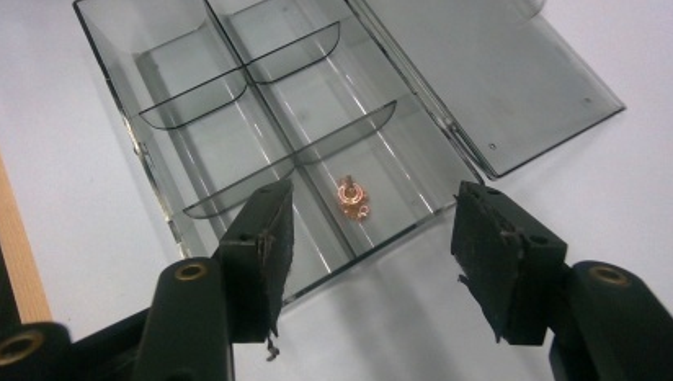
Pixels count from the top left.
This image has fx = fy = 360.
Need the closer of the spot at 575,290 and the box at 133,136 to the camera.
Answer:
Checking the spot at 575,290 against the box at 133,136, the one with less depth is the spot at 575,290.
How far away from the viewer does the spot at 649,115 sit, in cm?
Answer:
The camera is separated from the spot at 649,115 by 21.2 centimeters.
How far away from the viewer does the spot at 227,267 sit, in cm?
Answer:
Measured from the camera, the spot at 227,267 is 7.3 centimeters away.
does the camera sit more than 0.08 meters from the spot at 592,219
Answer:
yes
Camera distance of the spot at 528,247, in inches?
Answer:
The range from the camera to the spot at 528,247 is 2.7 inches.
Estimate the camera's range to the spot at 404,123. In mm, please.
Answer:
The range from the camera to the spot at 404,123 is 206 millimeters.
